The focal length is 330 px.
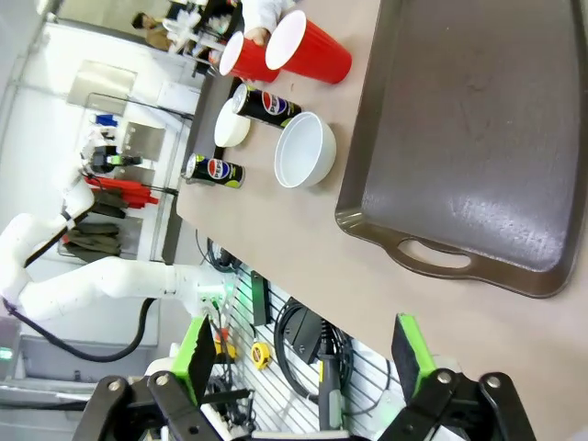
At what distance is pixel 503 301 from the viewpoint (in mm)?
253

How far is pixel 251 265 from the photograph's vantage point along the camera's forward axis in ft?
2.04

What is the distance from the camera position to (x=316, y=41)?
16.23 inches

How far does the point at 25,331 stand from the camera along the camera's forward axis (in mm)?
2896

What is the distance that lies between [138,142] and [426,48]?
12.901 ft

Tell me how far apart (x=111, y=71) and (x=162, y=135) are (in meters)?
1.04

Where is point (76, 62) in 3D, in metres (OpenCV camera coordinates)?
(-2.470, -1.875, 2.862)

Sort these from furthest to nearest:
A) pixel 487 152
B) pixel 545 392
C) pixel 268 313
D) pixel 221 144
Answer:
1. pixel 268 313
2. pixel 221 144
3. pixel 487 152
4. pixel 545 392

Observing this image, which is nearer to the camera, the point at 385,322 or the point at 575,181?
the point at 575,181

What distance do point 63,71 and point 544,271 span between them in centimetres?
421.1

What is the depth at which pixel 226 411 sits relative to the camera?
0.88 metres

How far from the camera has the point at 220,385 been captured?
0.88 metres

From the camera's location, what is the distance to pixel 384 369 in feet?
1.68

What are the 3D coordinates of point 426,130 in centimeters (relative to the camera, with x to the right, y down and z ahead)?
(14.8, -10.9, 34.3)

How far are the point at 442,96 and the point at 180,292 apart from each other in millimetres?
854

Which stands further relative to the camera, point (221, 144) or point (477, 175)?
point (221, 144)

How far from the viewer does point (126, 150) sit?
11.667 feet

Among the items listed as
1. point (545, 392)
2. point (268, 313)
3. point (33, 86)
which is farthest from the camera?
point (33, 86)

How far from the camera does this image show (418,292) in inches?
13.05

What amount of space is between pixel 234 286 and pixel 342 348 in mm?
474

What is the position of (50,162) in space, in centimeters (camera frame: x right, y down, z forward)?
(-272.9, -73.2, 297.4)

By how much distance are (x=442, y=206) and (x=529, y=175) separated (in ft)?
0.33

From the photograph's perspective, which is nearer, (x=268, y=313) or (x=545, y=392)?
(x=545, y=392)
